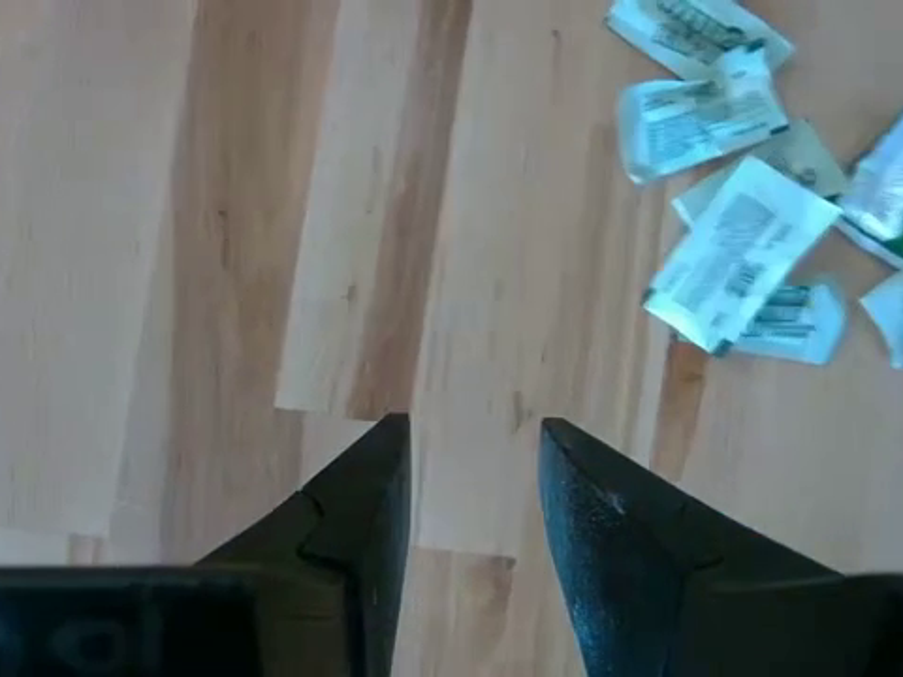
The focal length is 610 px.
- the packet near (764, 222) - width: 3.4 centimetres.
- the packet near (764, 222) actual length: 6.1 centimetres.
